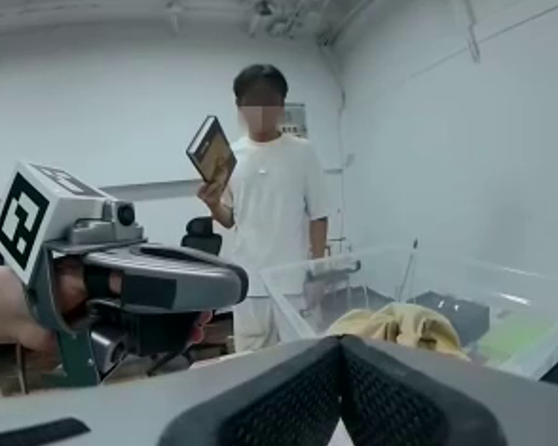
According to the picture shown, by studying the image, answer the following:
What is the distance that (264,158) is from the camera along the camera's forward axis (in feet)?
3.24

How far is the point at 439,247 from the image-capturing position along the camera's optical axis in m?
1.97

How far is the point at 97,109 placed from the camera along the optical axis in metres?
2.42

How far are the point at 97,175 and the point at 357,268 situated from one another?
258.1cm

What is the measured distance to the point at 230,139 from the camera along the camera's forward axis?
9.078 feet

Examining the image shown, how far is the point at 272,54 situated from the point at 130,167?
1.81 metres

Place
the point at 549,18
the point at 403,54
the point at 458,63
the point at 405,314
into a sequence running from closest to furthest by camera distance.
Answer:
the point at 405,314, the point at 549,18, the point at 458,63, the point at 403,54

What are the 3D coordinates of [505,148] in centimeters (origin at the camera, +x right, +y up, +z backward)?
(133.0, 43.2, -132.3)

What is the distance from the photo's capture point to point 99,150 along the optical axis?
8.112 feet

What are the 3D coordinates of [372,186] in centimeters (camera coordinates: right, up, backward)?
(90.7, 34.8, -266.6)

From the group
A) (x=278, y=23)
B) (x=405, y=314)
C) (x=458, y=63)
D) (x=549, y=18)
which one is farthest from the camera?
(x=278, y=23)

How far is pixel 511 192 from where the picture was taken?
1335mm

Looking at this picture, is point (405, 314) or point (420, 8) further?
point (420, 8)

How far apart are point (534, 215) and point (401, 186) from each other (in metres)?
1.16

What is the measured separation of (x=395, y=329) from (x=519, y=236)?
1.41 metres

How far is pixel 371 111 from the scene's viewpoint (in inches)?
98.91

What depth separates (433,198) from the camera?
195.5 cm

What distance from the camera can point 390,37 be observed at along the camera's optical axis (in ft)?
6.82

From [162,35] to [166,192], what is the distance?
1.54 m

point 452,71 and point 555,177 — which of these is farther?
point 452,71

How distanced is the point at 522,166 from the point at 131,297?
1.84 metres

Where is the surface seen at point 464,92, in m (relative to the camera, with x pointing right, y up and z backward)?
(1.204, 0.877, -1.524)

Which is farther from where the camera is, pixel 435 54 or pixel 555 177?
pixel 435 54
